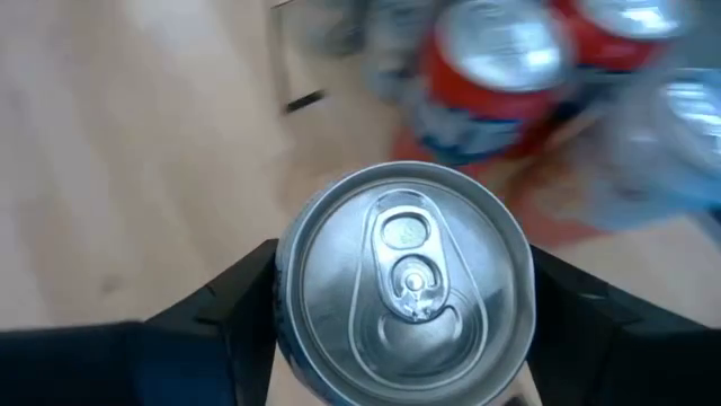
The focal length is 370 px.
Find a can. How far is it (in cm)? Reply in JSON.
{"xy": [407, 294], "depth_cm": 8.3}
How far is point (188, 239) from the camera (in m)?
0.372
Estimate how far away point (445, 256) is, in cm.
8.8
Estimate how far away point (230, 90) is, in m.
0.434
